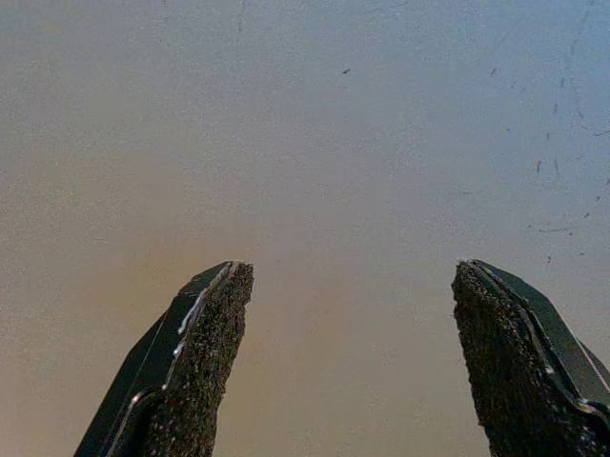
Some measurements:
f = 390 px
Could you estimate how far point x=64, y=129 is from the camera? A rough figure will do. 8 in
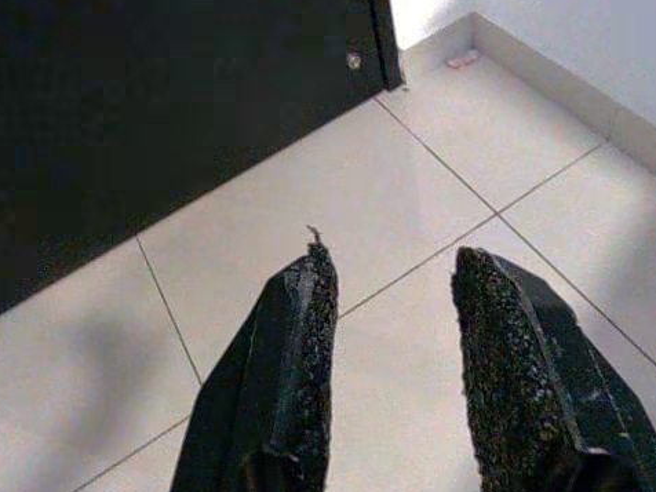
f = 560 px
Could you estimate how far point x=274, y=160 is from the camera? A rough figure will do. 45 in
